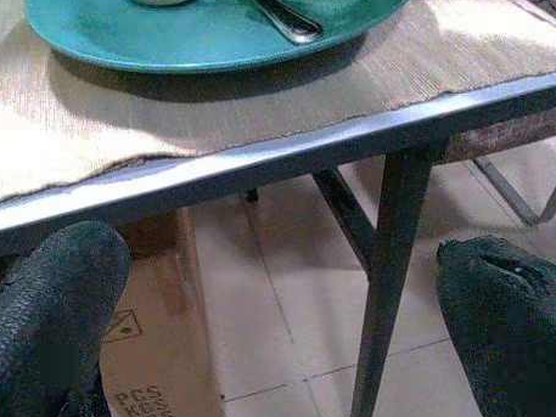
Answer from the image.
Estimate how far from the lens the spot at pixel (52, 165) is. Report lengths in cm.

Roughly 22.0 cm from the viewpoint.

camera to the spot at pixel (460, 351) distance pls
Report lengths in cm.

9.5 cm.

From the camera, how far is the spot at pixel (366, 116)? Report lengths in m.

0.239 m.

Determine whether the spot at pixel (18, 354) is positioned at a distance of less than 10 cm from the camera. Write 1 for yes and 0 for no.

1

